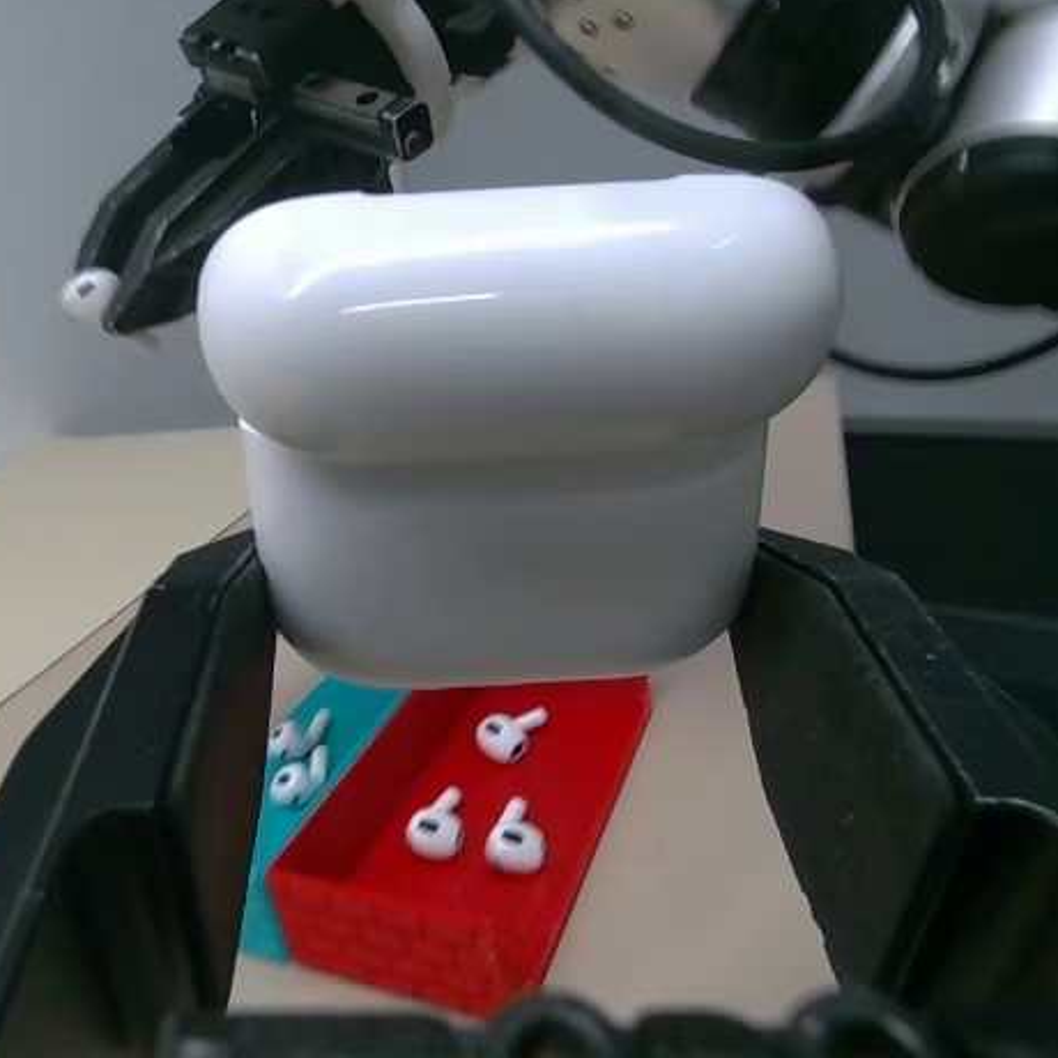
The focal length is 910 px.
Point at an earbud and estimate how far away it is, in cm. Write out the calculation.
Position in the image: (435, 829)
Endpoints: (434, 801), (434, 859)
Span in the image = 859 - 801 = 58 px
True span ≈ 1.7 cm
Distance = focal length · true span / span in the image = 910 · 1.7 / 58 = 26.7 cm
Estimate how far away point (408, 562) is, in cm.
8.4
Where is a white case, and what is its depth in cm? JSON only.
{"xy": [507, 401], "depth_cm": 7.1}
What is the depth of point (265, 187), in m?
0.213
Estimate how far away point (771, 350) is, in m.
0.070
